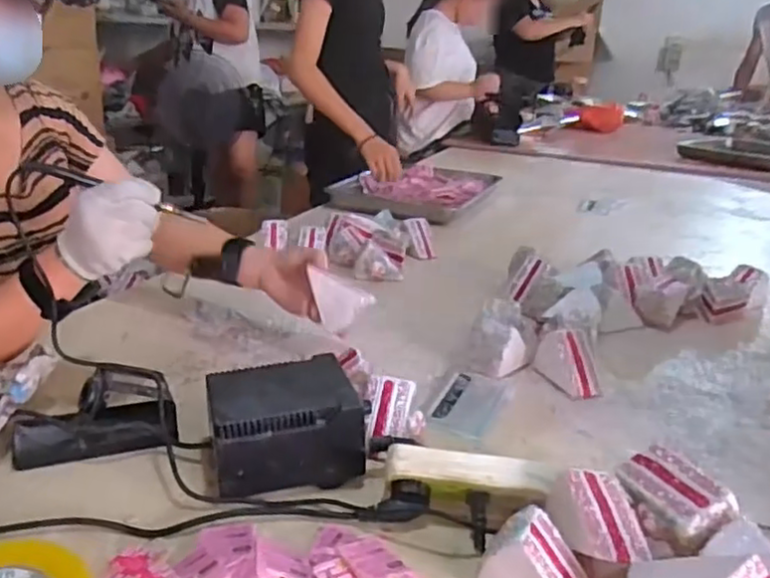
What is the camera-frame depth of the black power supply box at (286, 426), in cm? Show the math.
Edges: (210, 425), (366, 425)
Physical size across the view: about 15.2 cm
Size in the image = 366 - 210 = 156 px
Focal length: about 680 px
Depth = focal length * physical size / size in the image = 680 * 15.2 / 156 = 66.3 cm
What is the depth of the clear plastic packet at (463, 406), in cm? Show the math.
Edges: (484, 376), (450, 432)
Physical size across the view: about 7.6 cm
Size in the image = sqrt((484 - 450)^2 + (432 - 376)^2) = 66 px
Depth = focal length * physical size / size in the image = 680 * 7.6 / 66 = 78.3 cm
